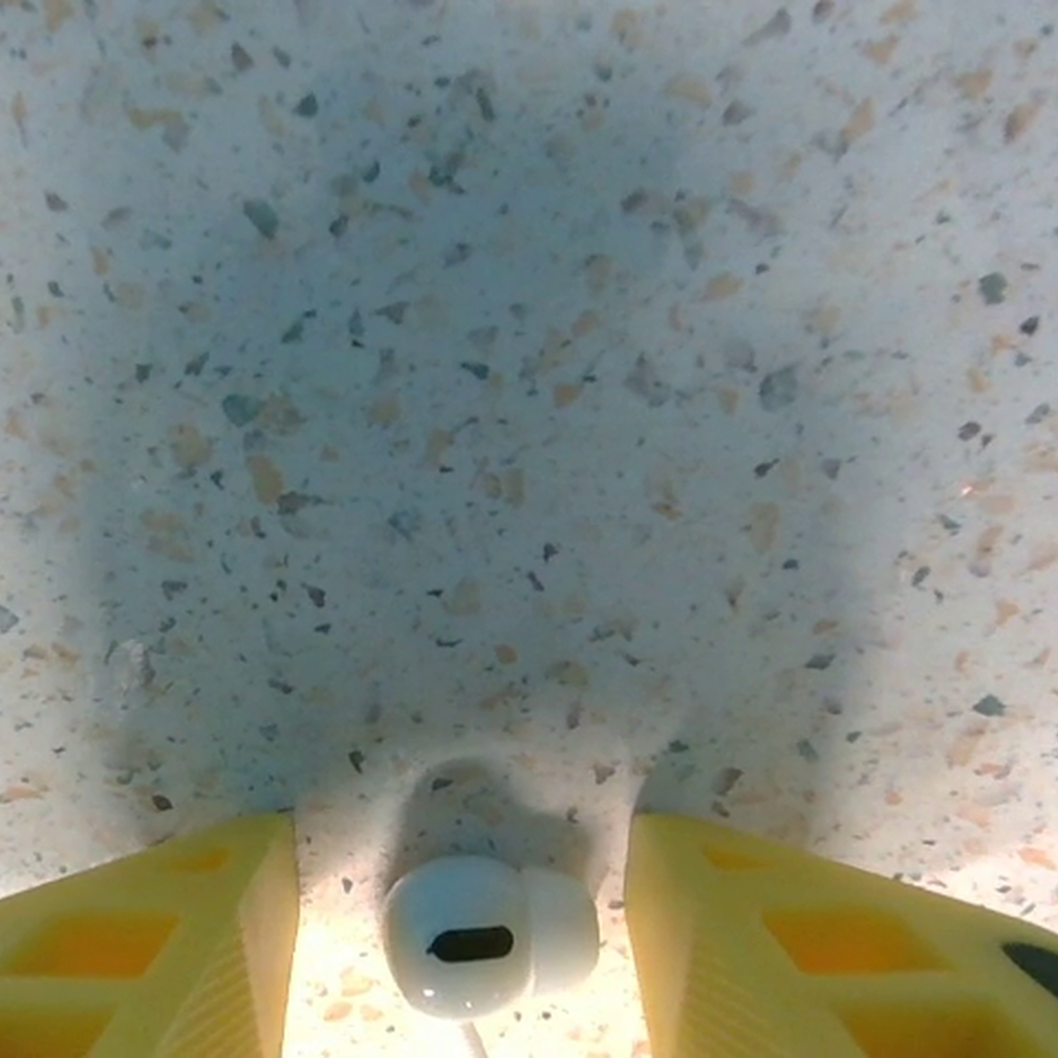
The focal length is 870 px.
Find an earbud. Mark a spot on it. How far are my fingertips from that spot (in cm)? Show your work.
Where the fingertips would meet: pixel (463, 858), depth ≈ 9.3 cm
Earbud: pixel (488, 940), depth ≈ 8.2 cm
Forward = object depth − fingertip depth = 8.2 − 9.3 = -1.1 cm
Right of the fingertips ≈ 0.2 cm
Down from the fingertips ≈ 0.4 cm
Total distance = √(forward² + right² + down²) = √((-1.1)² + 0.2² + 0.4²) = 1.2 cm
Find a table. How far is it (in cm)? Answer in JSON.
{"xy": [406, 331], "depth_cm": 7.1}
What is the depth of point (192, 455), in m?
0.076
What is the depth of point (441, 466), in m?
0.076
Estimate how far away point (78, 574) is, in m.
0.081
